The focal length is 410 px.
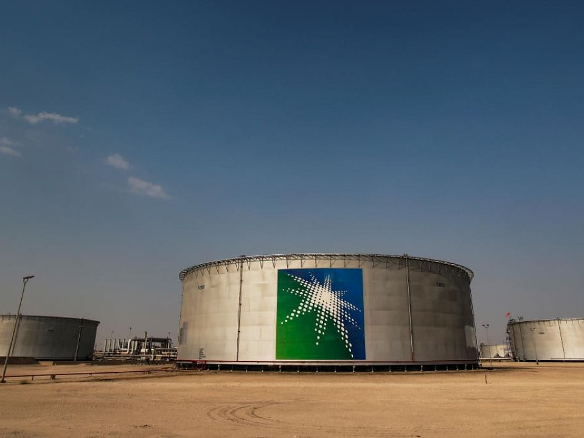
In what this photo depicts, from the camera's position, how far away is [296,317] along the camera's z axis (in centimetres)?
4565

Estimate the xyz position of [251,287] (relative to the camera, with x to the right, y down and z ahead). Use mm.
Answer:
(-4648, 8244, 48834)

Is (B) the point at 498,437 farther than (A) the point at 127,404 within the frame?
No

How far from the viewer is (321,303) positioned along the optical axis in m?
45.6

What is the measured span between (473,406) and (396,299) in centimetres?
2818

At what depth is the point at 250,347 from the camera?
4677cm

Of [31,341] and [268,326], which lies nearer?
[268,326]

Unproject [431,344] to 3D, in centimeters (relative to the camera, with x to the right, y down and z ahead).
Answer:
(1626, 1476, 4643)

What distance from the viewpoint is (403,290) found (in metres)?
46.9

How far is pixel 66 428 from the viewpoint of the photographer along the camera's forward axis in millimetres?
14486

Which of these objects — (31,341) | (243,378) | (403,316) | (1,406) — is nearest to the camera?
(1,406)

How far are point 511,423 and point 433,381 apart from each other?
2069 cm

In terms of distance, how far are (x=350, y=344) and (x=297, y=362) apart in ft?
19.6

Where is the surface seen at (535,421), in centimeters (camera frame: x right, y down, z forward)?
(895, 752, 1441)

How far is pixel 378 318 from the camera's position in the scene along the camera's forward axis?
4527 cm

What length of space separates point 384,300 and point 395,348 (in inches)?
211

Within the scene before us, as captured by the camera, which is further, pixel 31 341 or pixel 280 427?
pixel 31 341

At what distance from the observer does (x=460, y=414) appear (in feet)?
53.4

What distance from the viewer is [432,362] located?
45717 mm

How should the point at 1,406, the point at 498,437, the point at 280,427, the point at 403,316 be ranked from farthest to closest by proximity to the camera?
the point at 403,316
the point at 1,406
the point at 280,427
the point at 498,437

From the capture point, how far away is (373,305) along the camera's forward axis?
45.8 meters

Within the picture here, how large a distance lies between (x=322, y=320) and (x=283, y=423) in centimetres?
3031

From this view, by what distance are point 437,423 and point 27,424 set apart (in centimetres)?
1469
